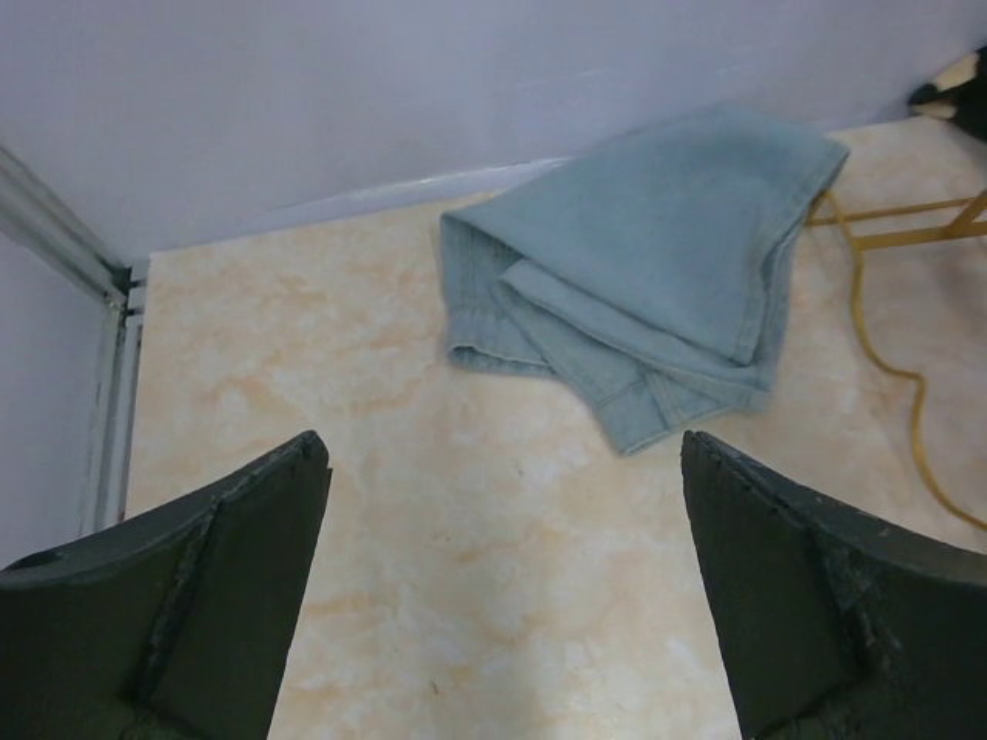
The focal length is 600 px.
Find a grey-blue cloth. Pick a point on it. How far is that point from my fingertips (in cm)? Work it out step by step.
Where the fingertips would meet: at (505, 448), depth ≈ 14.9 cm
Grey-blue cloth: at (625, 276), depth ≈ 45.1 cm
Ahead = object depth − fingertip depth = 45.1 − 14.9 = 30.2 cm
Right of the fingertips ≈ 9.2 cm
Down from the fingertips ≈ -9.0 cm
Straight-line distance = √(ahead² + right² + down²) = √(30.2² + 9.2² + (-9.0)²) = 32.8 cm
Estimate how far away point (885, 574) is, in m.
0.069
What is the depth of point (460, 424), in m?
0.447
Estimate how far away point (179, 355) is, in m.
0.487
